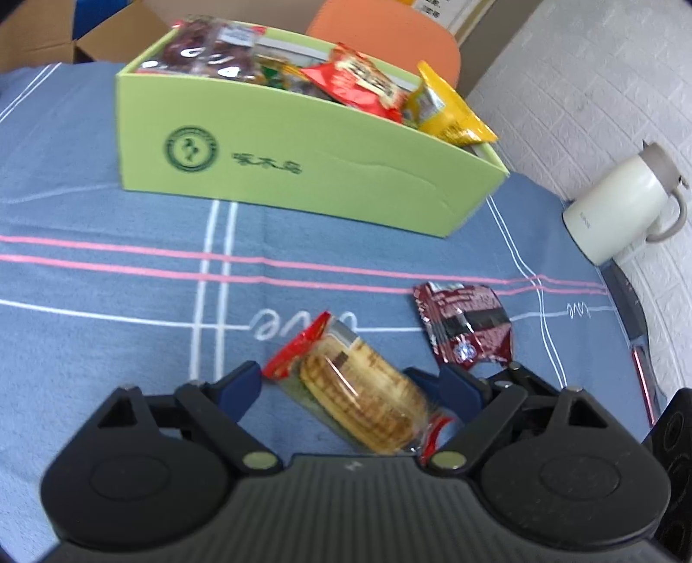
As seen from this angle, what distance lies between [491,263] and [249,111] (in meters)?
0.269

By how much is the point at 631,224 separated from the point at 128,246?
2.242 ft

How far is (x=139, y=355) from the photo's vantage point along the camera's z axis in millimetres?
137

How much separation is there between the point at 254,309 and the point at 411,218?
0.497ft

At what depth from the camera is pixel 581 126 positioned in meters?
0.580

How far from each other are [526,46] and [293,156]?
1.029m

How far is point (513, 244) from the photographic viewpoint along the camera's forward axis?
36.4cm

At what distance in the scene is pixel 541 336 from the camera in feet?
0.962

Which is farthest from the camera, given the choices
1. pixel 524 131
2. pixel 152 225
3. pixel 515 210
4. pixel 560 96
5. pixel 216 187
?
pixel 524 131

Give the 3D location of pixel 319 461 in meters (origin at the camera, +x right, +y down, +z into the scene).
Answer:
(-0.008, 0.036, 0.061)

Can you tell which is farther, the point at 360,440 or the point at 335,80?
the point at 335,80

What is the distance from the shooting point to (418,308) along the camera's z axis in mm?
238

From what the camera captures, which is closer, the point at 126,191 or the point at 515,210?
the point at 126,191

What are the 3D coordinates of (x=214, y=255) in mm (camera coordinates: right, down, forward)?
(-89, -21, 187)

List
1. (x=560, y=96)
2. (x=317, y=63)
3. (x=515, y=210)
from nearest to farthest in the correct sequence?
(x=317, y=63)
(x=515, y=210)
(x=560, y=96)

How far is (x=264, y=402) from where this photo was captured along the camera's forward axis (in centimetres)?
15.7

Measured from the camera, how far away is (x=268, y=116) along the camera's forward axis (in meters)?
0.164

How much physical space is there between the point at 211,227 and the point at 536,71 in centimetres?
99.3

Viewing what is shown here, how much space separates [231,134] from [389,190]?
12.0 centimetres

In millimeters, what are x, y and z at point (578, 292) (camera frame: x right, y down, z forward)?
(328, 6, 397)

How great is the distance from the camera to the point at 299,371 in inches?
6.08

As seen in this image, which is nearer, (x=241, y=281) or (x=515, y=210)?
(x=241, y=281)

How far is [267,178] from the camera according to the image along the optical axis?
0.204 metres
